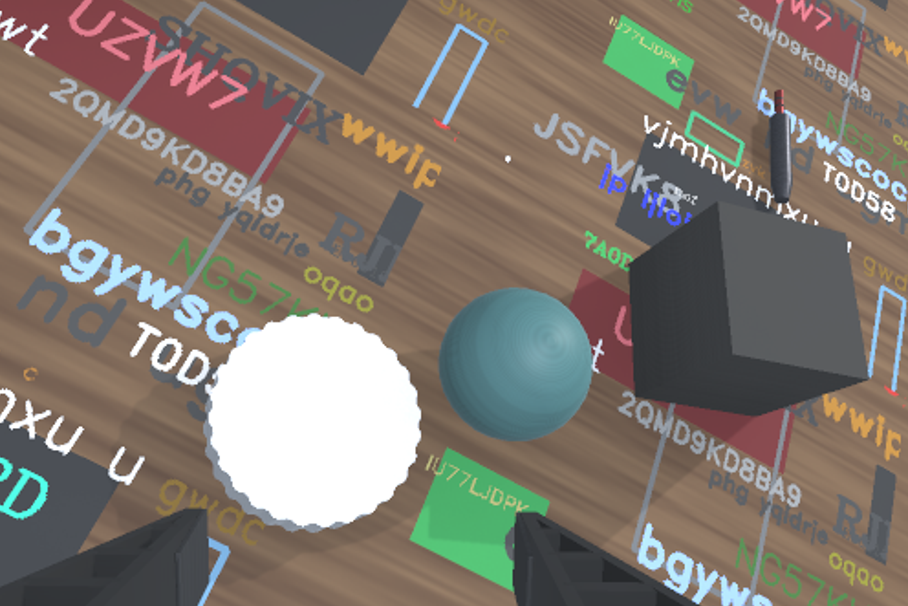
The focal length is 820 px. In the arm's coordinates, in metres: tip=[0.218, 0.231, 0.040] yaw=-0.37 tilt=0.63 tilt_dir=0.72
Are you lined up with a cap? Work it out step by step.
Cap: at (312, 423)
Spot straight below the gripper: (309, 563)
Gap right in the picture ~ -0.004 m
Gap up in the picture ~ 0.034 m
Picture right, in the arm's axes = (cos(yaw), sin(yaw)) = (cos(-0.37), sin(-0.37)) = (0.932, -0.362)
Picture up, in the arm's axes = (-sin(yaw), cos(yaw)) = (0.362, 0.932)
Move = gap right * picture right + gap up * picture up = -0.004 * (0.932, -0.362) + 0.034 * (0.362, 0.932) = (0.009, 0.033) m
New position = tip + move = (0.218, 0.231) + (0.009, 0.033) = (0.227, 0.264) m
Length of the move = sqrt(0.009**2 + 0.033**2) = 0.034 m
Lined up (within 0.02 m)? 0.034 >= 0.02, so no
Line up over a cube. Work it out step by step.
Cube: at (744, 313)
Spot straight below the gripper: (309, 563)
Gap right in the picture ~ 0.109 m
Gap up in the picture ~ 0.067 m
Picture right, in the arm's axes = (cos(yaw), sin(yaw)) = (cos(-0.37), sin(-0.37)) = (0.932, -0.362)
Picture up, in the arm's axes = (-sin(yaw), cos(yaw)) = (0.362, 0.932)
Move = gap right * picture right + gap up * picture up = 0.109 * (0.932, -0.362) + 0.067 * (0.362, 0.932) = (0.126, 0.023) m
New position = tip + move = (0.218, 0.231) + (0.126, 0.023) = (0.344, 0.254) m
Length of the move = sqrt(0.126**2 + 0.023**2) = 0.128 m
Lined up before the move (within 0.02 m)? 0.128 >= 0.02, so no
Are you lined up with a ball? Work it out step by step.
Ball: at (515, 365)
Spot straight below the gripper: (309, 563)
Gap right in the picture ~ 0.041 m
Gap up in the picture ~ 0.047 m
Picture right, in the arm's axes = (cos(yaw), sin(yaw)) = (cos(-0.37), sin(-0.37)) = (0.932, -0.362)
Picture up, in the arm's axes = (-sin(yaw), cos(yaw)) = (0.362, 0.932)
Move = gap right * picture right + gap up * picture up = 0.041 * (0.932, -0.362) + 0.047 * (0.362, 0.932) = (0.055, 0.029) m
New position = tip + move = (0.218, 0.231) + (0.055, 0.029) = (0.273, 0.260) m
Length of the move = sqrt(0.055**2 + 0.029**2) = 0.062 m
Lined up (within 0.02 m)? 0.062 >= 0.02, so no
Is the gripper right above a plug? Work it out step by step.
Plug: at (780, 151)
Spot straight below the gripper: (309, 563)
Gap right in the picture ~ 0.175 m
Gap up in the picture ~ 0.159 m
Picture right, in the arm's axes = (cos(yaw), sin(yaw)) = (cos(-0.37), sin(-0.37)) = (0.932, -0.362)
Picture up, in the arm's axes = (-sin(yaw), cos(yaw)) = (0.362, 0.932)
Move = gap right * picture right + gap up * picture up = 0.175 * (0.932, -0.362) + 0.159 * (0.362, 0.932) = (0.221, 0.085) m
New position = tip + move = (0.218, 0.231) + (0.221, 0.085) = (0.439, 0.316) m
Length of the move = sqrt(0.221**2 + 0.085**2) = 0.237 m
Lined up (within 0.02 m)? 0.237 >= 0.02, so no
